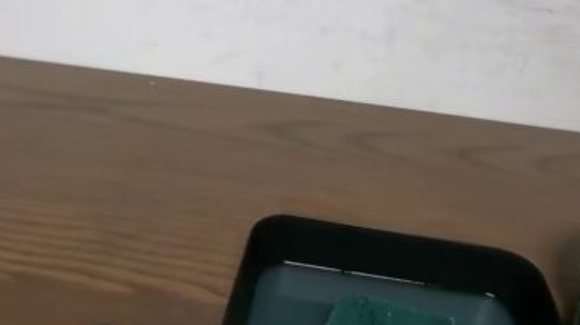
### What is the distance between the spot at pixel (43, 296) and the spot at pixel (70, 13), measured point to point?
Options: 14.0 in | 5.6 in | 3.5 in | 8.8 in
14.0 in

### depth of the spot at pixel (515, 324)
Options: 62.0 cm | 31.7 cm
31.7 cm

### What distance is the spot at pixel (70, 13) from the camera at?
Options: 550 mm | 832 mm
550 mm

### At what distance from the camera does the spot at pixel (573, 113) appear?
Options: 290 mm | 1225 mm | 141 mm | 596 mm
596 mm

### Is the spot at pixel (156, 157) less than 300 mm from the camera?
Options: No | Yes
No

